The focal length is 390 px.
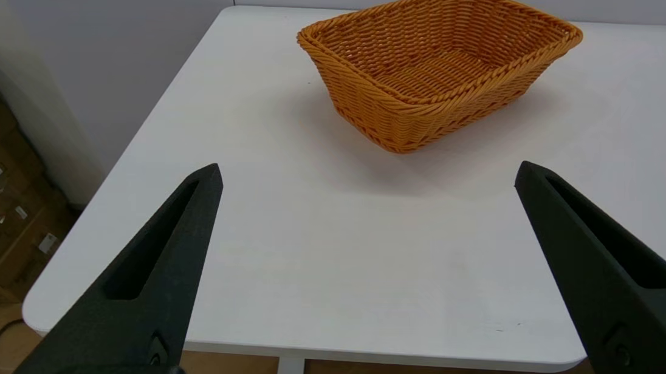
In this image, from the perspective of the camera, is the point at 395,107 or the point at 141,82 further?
the point at 141,82

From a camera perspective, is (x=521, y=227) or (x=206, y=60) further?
(x=206, y=60)

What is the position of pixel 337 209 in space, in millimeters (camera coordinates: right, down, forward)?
(4, 20, 354)

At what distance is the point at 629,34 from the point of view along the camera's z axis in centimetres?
62.8

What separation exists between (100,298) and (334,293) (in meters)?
0.234

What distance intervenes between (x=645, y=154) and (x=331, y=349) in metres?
0.406

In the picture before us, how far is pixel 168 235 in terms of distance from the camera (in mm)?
94

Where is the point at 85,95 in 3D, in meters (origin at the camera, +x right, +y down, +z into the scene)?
(-0.499, -0.186, 0.807)

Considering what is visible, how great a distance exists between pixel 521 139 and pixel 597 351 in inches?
15.39

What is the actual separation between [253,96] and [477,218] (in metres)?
0.289

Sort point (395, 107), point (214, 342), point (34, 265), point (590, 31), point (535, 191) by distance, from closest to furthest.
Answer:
point (535, 191), point (214, 342), point (395, 107), point (590, 31), point (34, 265)

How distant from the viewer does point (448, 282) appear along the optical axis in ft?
1.001

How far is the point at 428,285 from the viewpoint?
0.302 m

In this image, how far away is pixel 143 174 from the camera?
1.241 ft

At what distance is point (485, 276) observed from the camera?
0.309m

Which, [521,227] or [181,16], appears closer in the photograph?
[521,227]

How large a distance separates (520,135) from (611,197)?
4.40 inches

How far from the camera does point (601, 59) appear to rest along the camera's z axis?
569mm

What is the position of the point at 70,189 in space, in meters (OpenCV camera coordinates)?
(-0.681, 0.007, 1.034)

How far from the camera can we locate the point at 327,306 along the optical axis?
28.9cm

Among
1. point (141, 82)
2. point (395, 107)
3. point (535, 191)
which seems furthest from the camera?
point (141, 82)

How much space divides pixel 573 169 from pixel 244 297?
0.350m

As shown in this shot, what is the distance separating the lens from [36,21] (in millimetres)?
695
